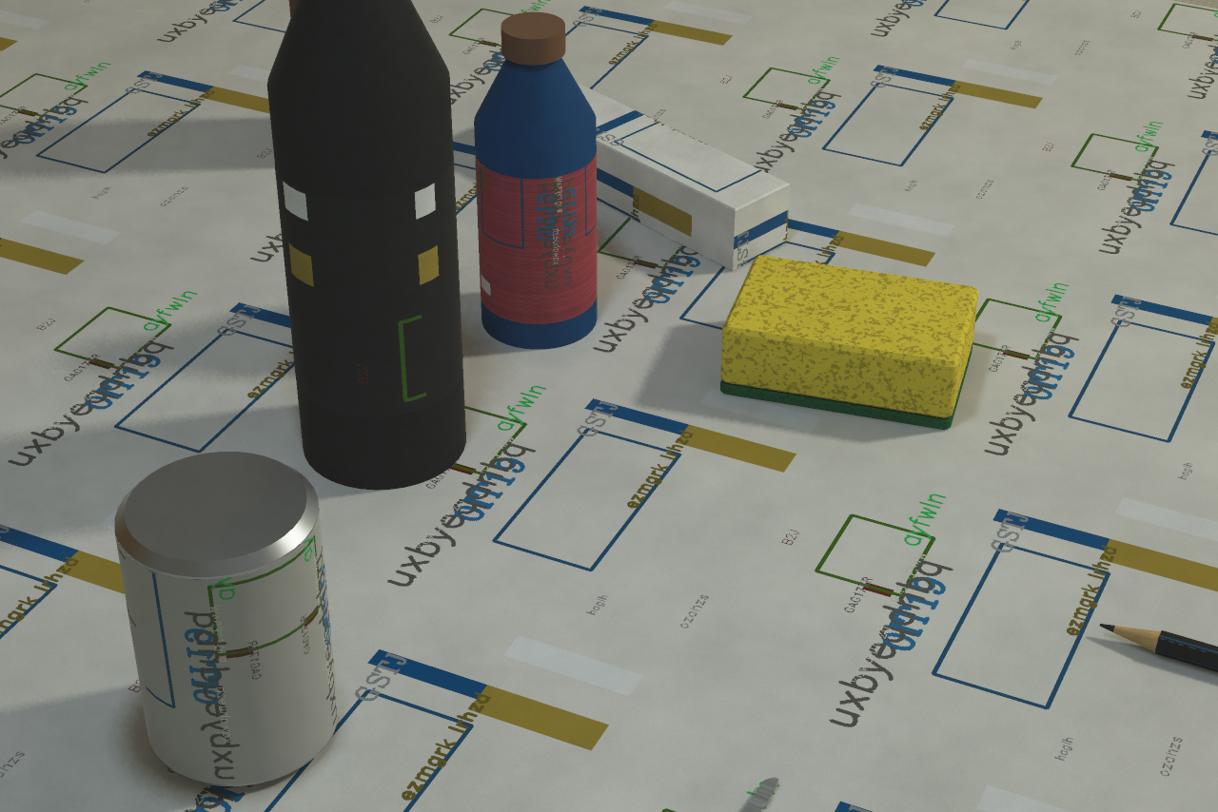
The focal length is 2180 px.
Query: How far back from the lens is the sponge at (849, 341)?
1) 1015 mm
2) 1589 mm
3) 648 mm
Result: 1
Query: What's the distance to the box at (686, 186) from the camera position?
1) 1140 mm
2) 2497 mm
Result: 1
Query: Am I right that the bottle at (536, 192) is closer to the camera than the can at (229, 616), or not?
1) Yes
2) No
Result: 2
